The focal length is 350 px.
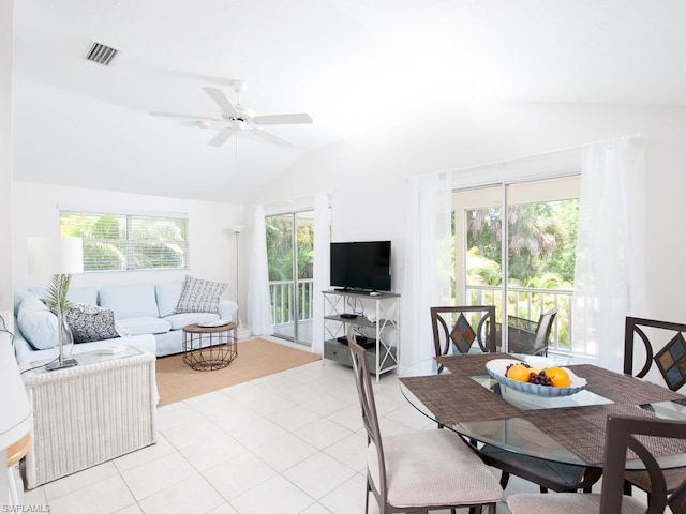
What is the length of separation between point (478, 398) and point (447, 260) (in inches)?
81.7

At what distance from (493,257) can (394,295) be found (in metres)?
1.09

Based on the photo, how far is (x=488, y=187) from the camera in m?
3.41

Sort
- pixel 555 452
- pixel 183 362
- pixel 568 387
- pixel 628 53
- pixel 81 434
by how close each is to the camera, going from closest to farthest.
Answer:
1. pixel 555 452
2. pixel 568 387
3. pixel 628 53
4. pixel 81 434
5. pixel 183 362

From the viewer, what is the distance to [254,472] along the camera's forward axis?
7.16ft

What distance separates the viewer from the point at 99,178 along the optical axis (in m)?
4.56

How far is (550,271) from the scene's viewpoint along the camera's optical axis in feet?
10.7

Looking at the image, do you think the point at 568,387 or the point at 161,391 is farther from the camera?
the point at 161,391

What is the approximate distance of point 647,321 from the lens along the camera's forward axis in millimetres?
2021

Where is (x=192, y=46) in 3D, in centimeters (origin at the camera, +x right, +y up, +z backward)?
(-111, 155, -255)

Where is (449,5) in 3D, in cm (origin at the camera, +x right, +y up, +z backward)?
(57, 134, -184)

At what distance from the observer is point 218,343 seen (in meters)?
5.03

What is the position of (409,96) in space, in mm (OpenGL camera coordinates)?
(684, 1636, -3525)

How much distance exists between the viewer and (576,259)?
2.72 meters

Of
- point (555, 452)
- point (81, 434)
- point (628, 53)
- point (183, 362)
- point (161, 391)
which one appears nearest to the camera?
point (555, 452)

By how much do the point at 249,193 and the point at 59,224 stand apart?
2627mm

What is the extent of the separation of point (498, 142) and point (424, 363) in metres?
2.20

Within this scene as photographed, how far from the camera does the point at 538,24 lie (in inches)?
71.4

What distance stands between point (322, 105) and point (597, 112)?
7.92 feet

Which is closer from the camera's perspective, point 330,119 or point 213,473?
point 213,473

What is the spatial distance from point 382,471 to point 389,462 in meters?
0.16

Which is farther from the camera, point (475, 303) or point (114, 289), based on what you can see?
point (114, 289)

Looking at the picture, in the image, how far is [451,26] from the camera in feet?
6.66
